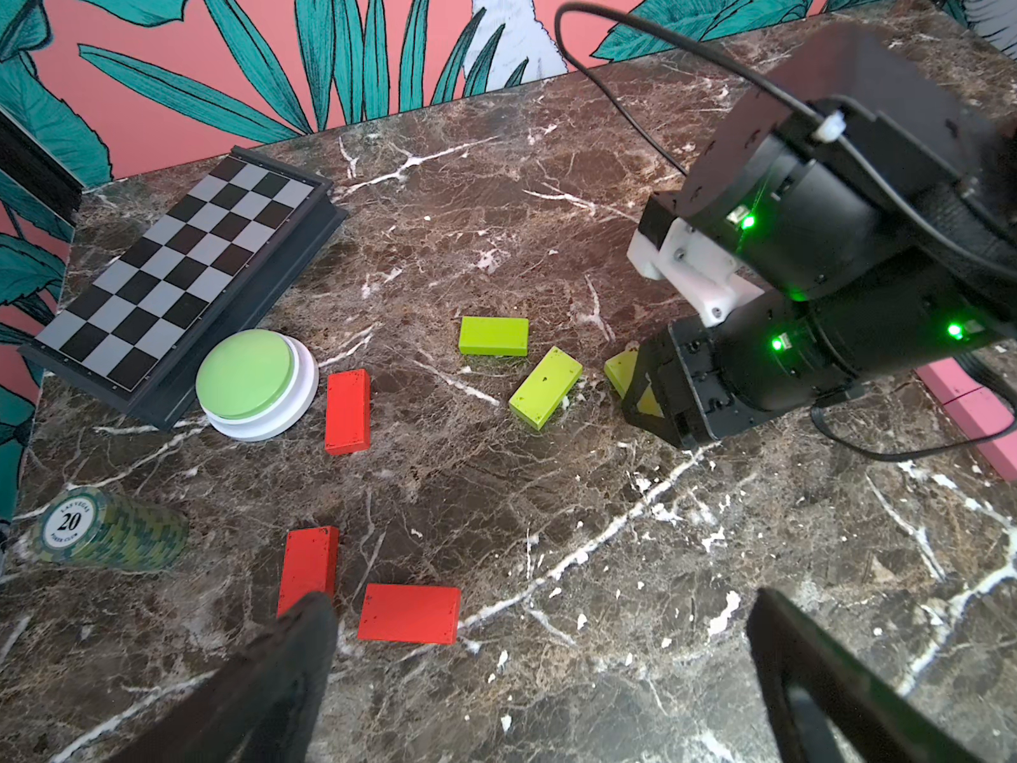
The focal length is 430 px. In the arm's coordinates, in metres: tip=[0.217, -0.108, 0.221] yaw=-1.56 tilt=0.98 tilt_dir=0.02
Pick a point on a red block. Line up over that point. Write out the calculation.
Red block: pixel (407, 613)
Spot straight below the gripper: (542, 620)
Gap right in the image ≈ -0.085 m
Gap up in the image ≈ 0.003 m
Image right, in the arm's axes = (cos(yaw), sin(yaw)) = (cos(-1.56), sin(-1.56)) = (0.011, -1.000)
Image up, in the arm's axes = (-sin(yaw), cos(yaw)) = (1.000, 0.011)
Move = gap right · image right + gap up · image up = -0.085 · (0.011, -1.000) + 0.003 · (1.000, 0.011) = (0.002, 0.085) m
New position = tip + move = (0.217, -0.108) + (0.002, 0.085) = (0.219, -0.023) m
Distance to move = √(0.002² + 0.085²) = 0.085 m
Lined up before the move (within 0.02 m)? 0.085 ≥ 0.02, so no
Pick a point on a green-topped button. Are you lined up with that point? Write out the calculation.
Green-topped button: pixel (246, 369)
Spot straight below the gripper: (542, 620)
Gap right in the image ≈ -0.226 m
Gap up in the image ≈ 0.157 m
Image right, in the arm's axes = (cos(yaw), sin(yaw)) = (cos(-1.56), sin(-1.56)) = (0.011, -1.000)
Image up, in the arm's axes = (-sin(yaw), cos(yaw)) = (1.000, 0.011)
Move = gap right · image right + gap up · image up = -0.226 · (0.011, -1.000) + 0.157 · (1.000, 0.011) = (0.155, 0.228) m
New position = tip + move = (0.217, -0.108) + (0.155, 0.228) = (0.372, 0.120) m
Distance to move = √(0.155² + 0.228²) = 0.276 m
Lined up (within 0.02 m)? 0.276 ≥ 0.02, so no
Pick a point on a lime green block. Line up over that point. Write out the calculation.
Lime green block: pixel (552, 379)
Spot straight below the gripper: (542, 620)
Gap right in the image ≈ 0.009 m
Gap up in the image ≈ 0.157 m
Image right, in the arm's axes = (cos(yaw), sin(yaw)) = (cos(-1.56), sin(-1.56)) = (0.011, -1.000)
Image up, in the arm's axes = (-sin(yaw), cos(yaw)) = (1.000, 0.011)
Move = gap right · image right + gap up · image up = 0.009 · (0.011, -1.000) + 0.157 · (1.000, 0.011) = (0.157, -0.007) m
New position = tip + move = (0.217, -0.108) + (0.157, -0.007) = (0.374, -0.115) m
Distance to move = √(0.157² + (-0.007)²) = 0.157 m
Lined up before the move (within 0.02 m)? 0.157 ≥ 0.02, so no
